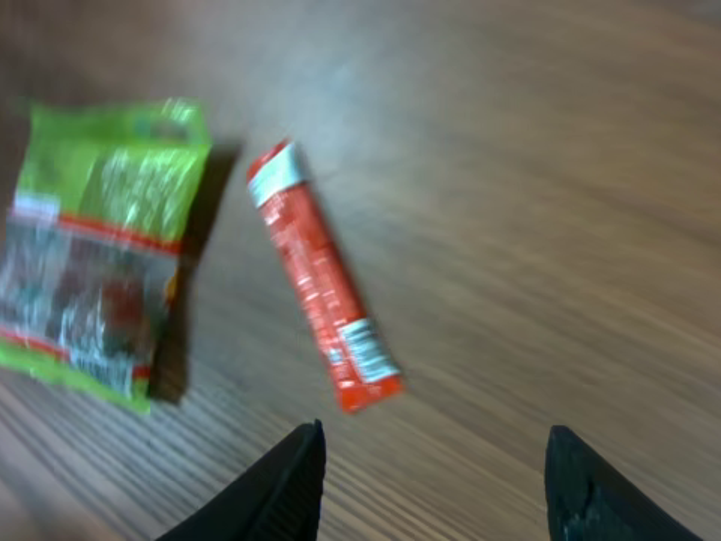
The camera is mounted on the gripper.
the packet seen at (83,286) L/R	Left.
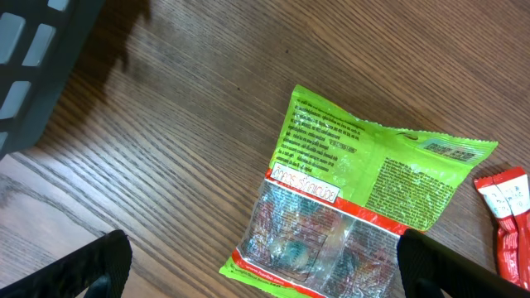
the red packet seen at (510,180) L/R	Right.
